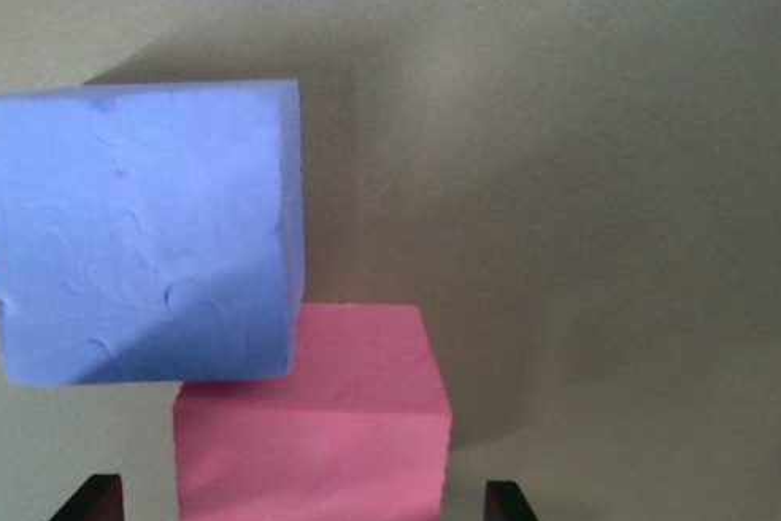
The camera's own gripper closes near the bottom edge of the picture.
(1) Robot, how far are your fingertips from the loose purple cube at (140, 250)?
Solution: approx. 8.7cm
